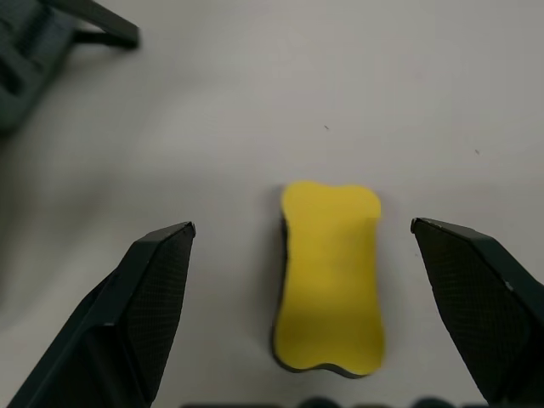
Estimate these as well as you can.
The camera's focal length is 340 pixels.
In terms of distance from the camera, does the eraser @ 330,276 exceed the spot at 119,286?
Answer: Yes
